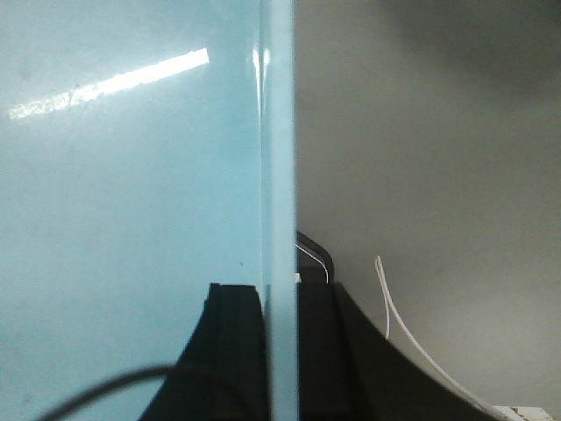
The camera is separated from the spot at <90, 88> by 16 centimeters.
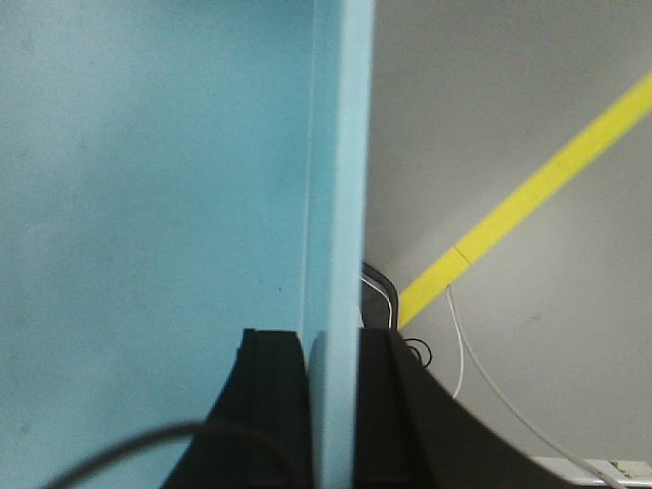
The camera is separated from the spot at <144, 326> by 17 centimeters.
